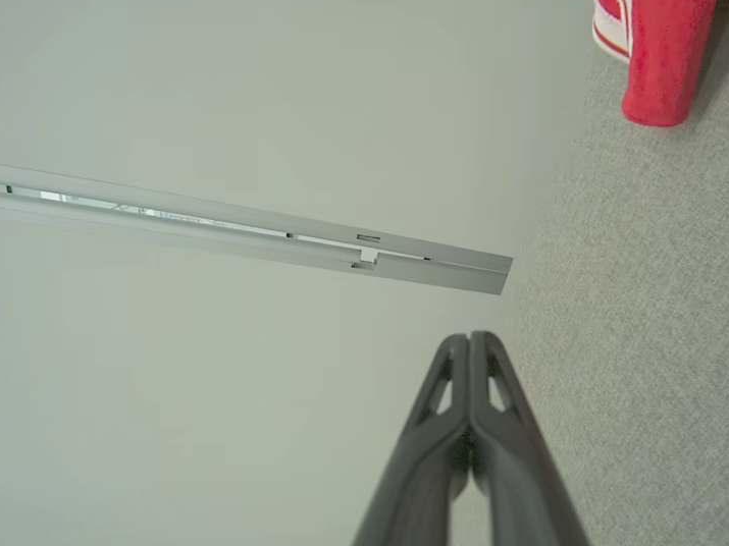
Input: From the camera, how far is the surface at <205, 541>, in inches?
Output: 41.6 in
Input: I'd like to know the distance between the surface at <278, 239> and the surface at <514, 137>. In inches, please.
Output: 14.2 in
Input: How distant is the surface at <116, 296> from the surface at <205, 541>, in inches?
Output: 23.1 in
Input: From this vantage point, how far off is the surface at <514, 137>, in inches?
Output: 27.7 in
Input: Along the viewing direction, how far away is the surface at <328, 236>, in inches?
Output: 29.3 in
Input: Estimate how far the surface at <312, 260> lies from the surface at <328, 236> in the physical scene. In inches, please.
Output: 1.7 in
